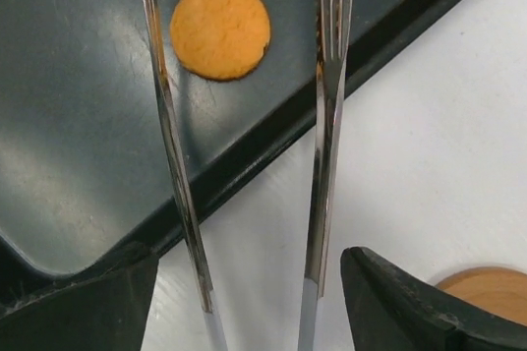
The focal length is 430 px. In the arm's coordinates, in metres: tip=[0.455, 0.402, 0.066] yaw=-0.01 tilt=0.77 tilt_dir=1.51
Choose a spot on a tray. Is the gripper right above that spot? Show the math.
Tray: pixel (5, 155)
Spot straight below the gripper: (244, 228)
Error right in the image ~ -0.106 m
Error up in the image ~ 0.033 m
Image right, in the arm's axes = (cos(yaw), sin(yaw)) = (cos(-0.01), sin(-0.01)) = (1.000, -0.010)
Image up, in the arm's axes = (-sin(yaw), cos(yaw)) = (0.010, 1.000)
Move = error right * image right + error up * image up = -0.106 * (1.000, -0.010) + 0.033 * (0.010, 1.000) = (-0.106, 0.034) m
New position = tip + move = (0.455, 0.402) + (-0.106, 0.034) = (0.349, 0.436) m
Distance to move = sqrt((-0.106)**2 + 0.034**2) = 0.111 m
Lined up (within 0.02 m)? 0.111 >= 0.02, so no
